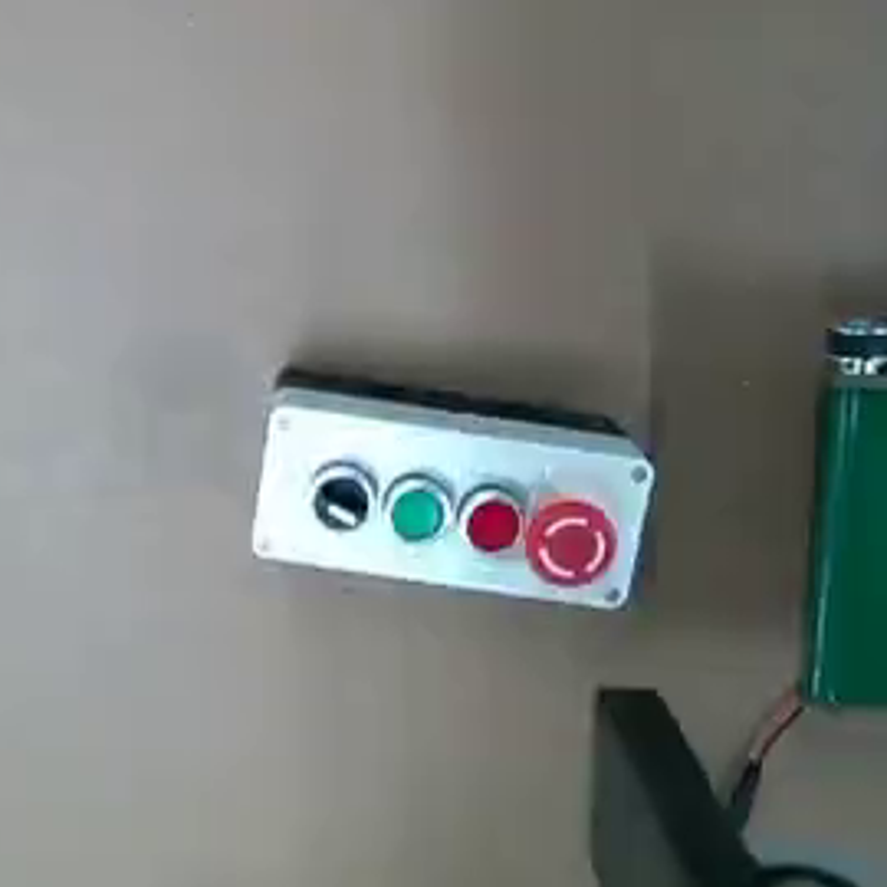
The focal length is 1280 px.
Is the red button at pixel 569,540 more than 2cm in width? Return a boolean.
True
